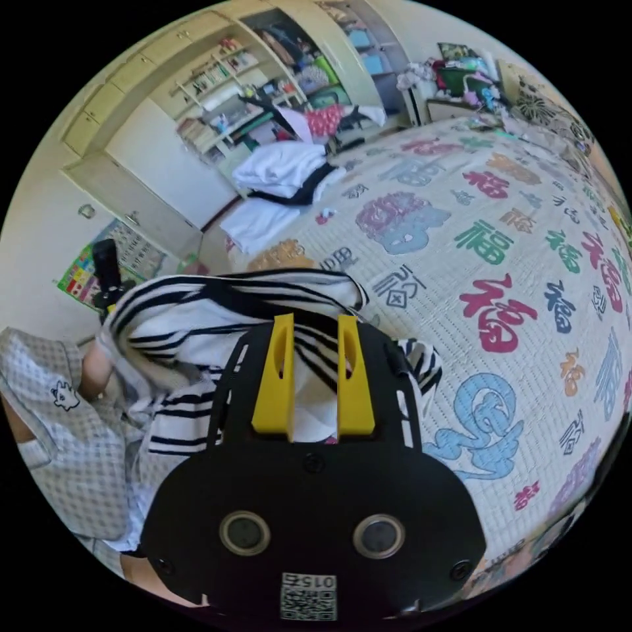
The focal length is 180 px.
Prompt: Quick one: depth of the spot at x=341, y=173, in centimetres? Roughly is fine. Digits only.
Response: 47

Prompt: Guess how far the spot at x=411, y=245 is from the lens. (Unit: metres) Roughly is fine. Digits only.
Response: 0.28

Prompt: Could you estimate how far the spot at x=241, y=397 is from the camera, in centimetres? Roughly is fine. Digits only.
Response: 7

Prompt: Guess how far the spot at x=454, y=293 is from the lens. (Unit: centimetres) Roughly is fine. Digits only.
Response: 21

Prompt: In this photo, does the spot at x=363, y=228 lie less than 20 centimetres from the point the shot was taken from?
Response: No

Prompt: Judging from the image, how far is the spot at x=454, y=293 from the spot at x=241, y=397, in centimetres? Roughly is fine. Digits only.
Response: 28

